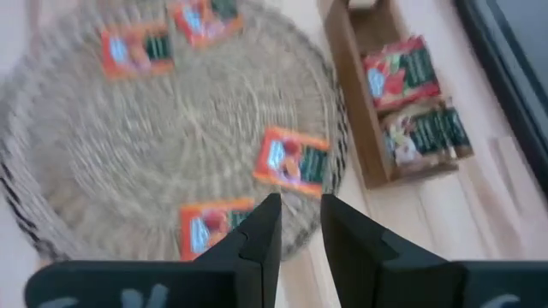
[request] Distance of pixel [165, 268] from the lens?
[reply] Roughly 0.035 m from the viewpoint.
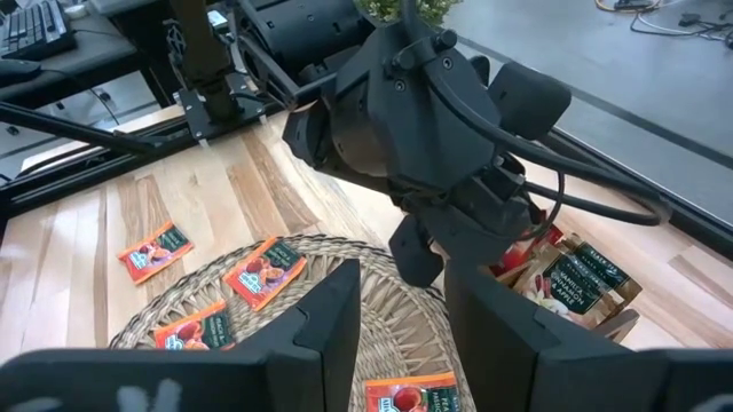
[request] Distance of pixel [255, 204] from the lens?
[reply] Roughly 0.502 m from the viewpoint.
